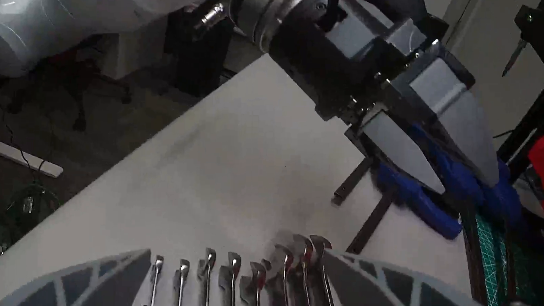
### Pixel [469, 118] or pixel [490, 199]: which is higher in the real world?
pixel [469, 118]

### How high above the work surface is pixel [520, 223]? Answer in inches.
about 1.3 inches

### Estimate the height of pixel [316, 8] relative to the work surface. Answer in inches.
about 7.9 inches

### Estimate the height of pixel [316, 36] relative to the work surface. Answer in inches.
about 7.3 inches

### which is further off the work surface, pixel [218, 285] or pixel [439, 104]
pixel [439, 104]

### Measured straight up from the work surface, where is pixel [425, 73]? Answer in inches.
about 7.9 inches

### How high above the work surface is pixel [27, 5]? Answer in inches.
about 3.6 inches

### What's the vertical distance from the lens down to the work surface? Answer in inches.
about 9.4 inches

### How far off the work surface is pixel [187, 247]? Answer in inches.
about 0.0 inches

